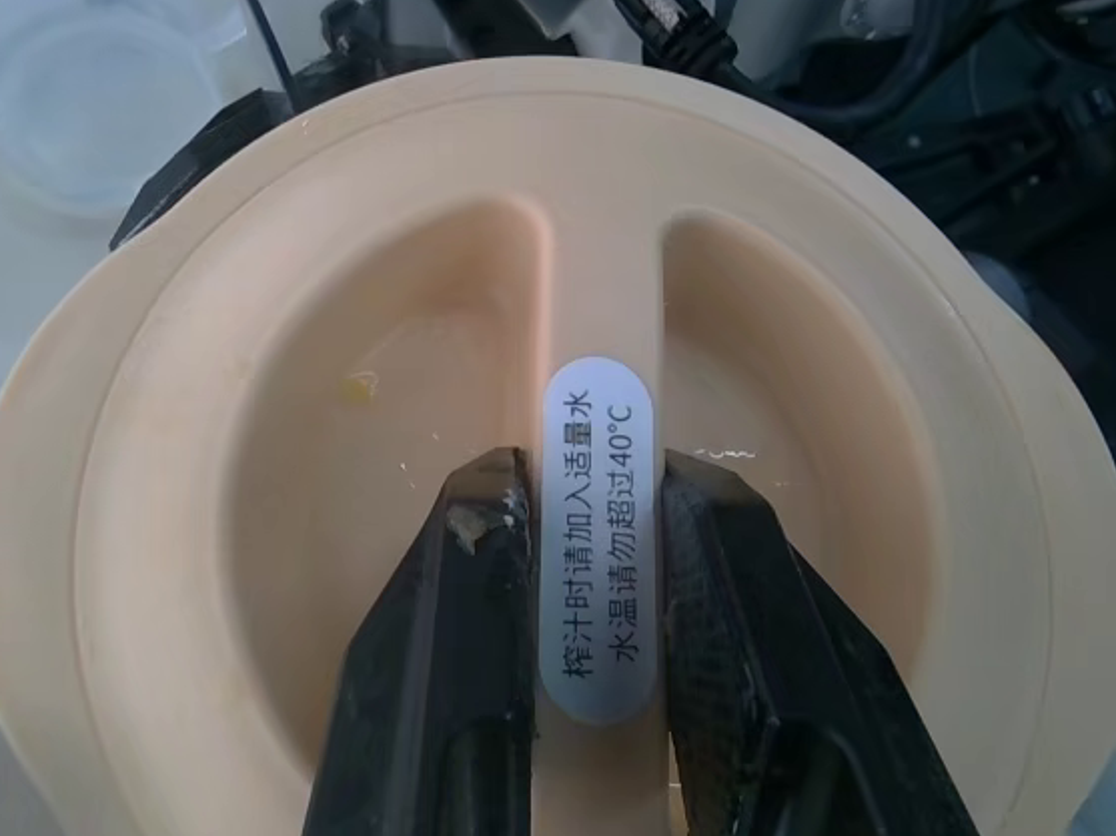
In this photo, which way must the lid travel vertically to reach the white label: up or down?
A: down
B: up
A

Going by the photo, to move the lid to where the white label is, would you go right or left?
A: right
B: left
A

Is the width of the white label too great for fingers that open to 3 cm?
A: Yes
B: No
B

